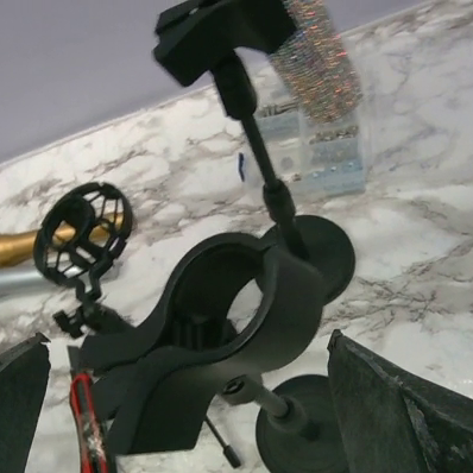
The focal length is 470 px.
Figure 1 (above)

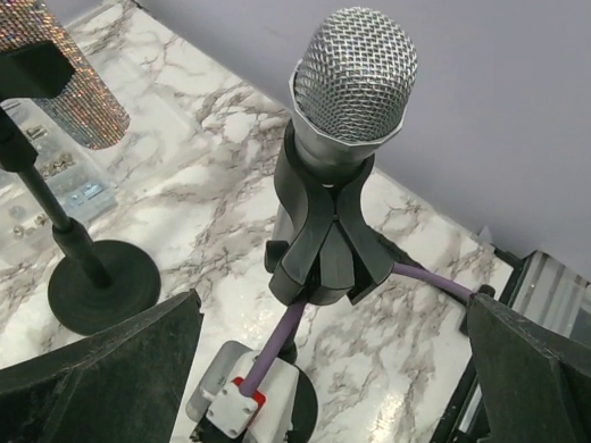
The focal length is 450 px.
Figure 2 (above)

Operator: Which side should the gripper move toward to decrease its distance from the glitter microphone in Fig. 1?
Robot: right
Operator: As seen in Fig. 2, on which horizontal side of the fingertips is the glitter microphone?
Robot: left
